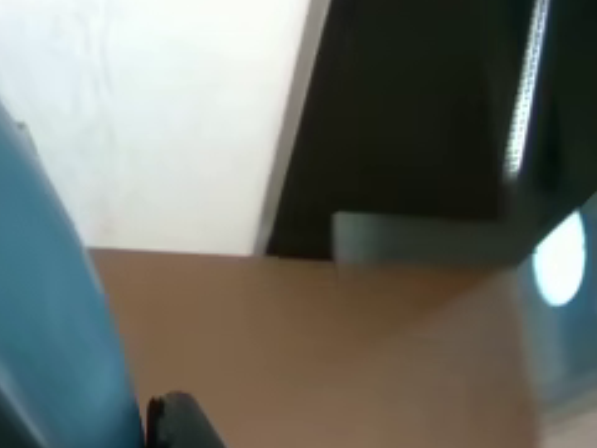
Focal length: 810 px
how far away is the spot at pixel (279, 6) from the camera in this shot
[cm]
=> 75.1 centimetres
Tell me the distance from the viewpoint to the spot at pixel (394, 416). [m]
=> 1.244 metres
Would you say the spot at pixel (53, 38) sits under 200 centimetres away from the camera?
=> yes
